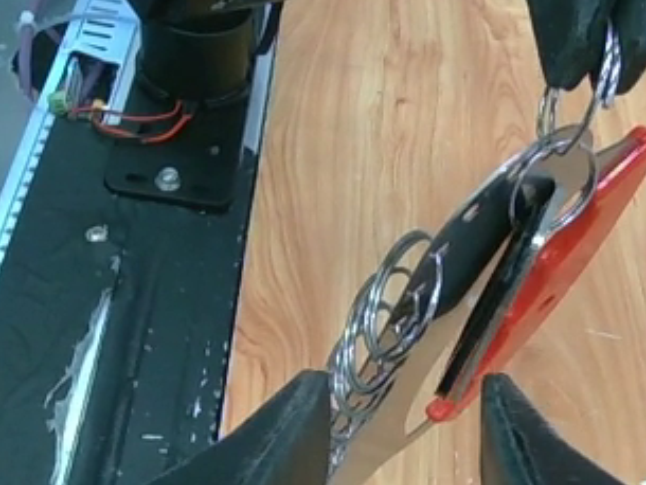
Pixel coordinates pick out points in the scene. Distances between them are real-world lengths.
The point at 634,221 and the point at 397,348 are 0.436 m apart.
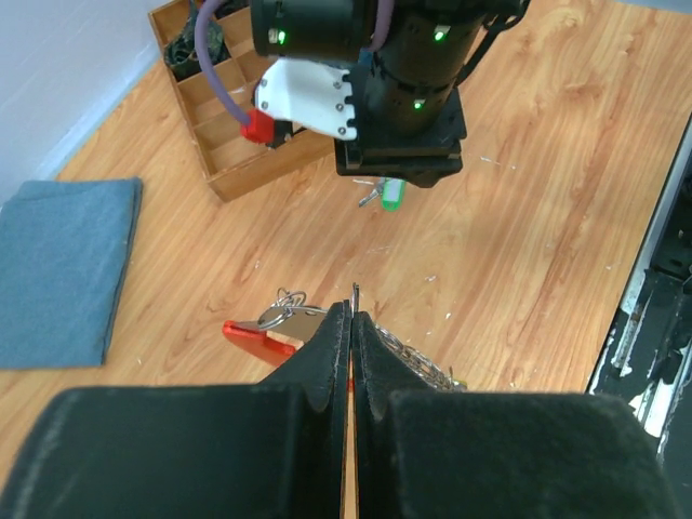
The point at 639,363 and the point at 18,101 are 0.770 m apart.
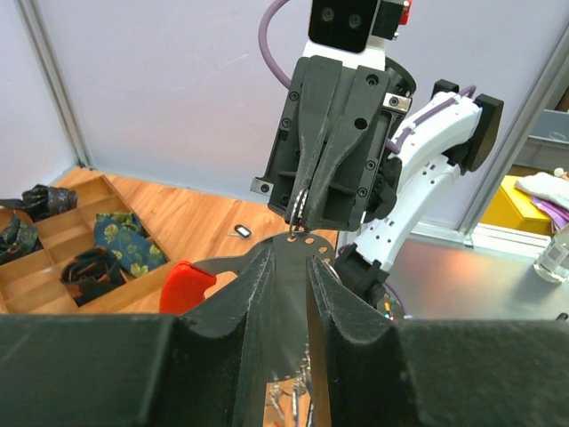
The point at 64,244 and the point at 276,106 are 0.507 m apart.
